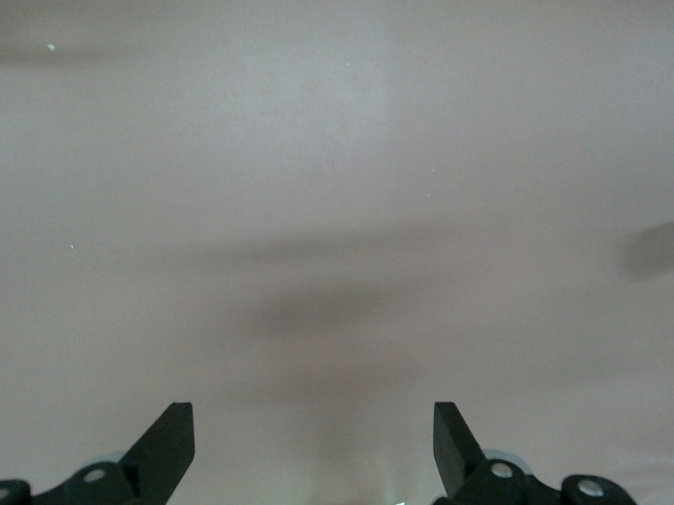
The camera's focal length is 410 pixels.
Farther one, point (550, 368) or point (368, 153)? Point (550, 368).
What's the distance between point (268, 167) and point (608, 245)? 19.6 inches.
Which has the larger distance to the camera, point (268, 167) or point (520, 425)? Point (520, 425).
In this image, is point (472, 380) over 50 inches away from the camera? No.
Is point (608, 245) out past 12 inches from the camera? Yes.
